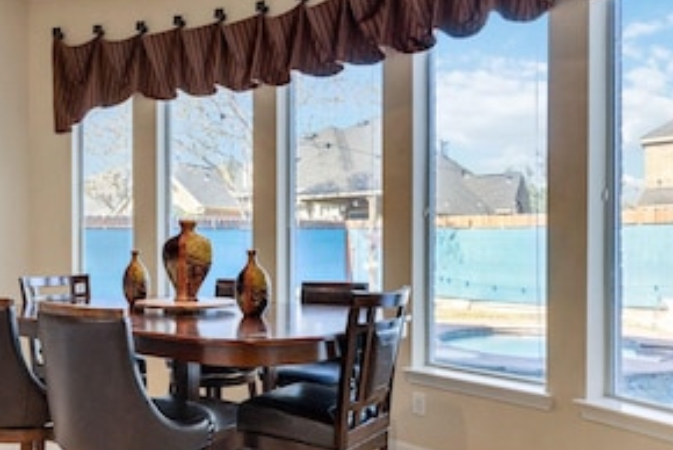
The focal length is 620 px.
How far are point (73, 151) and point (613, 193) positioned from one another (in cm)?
326

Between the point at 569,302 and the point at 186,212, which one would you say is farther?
the point at 186,212

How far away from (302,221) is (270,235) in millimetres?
210

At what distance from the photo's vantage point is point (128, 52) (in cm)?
391

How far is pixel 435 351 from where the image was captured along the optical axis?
3.27m

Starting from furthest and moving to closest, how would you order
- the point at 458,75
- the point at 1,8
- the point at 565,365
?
1. the point at 1,8
2. the point at 458,75
3. the point at 565,365

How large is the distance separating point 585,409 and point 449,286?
0.86 metres

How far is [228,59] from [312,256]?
128 cm

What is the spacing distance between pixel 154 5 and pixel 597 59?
267cm

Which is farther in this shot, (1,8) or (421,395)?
(1,8)

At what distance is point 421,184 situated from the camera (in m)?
3.27

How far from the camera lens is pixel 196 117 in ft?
13.2

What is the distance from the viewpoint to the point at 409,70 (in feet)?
10.7

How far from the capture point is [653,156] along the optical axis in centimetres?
259

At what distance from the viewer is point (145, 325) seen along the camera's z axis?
2.04m

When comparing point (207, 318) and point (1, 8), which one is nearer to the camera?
point (207, 318)

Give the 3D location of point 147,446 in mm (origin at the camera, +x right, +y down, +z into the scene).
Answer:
(-541, 629, 1667)

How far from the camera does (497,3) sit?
9.16 feet

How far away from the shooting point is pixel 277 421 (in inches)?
79.4

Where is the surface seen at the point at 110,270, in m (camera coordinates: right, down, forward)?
(-1.60, 0.32, 4.14)

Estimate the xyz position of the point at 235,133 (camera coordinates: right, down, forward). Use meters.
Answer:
(-0.66, -0.58, 3.92)

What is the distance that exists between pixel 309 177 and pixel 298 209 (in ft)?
0.67

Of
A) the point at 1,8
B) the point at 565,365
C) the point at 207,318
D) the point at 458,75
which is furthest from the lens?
the point at 1,8
